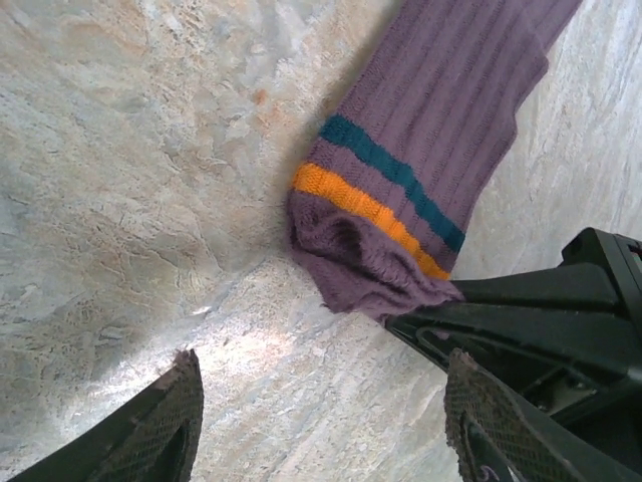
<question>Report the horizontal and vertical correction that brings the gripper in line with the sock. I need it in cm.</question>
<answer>2.6 to the right, 2.5 up</answer>
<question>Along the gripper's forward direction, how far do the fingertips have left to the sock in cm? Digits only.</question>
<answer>7.5</answer>
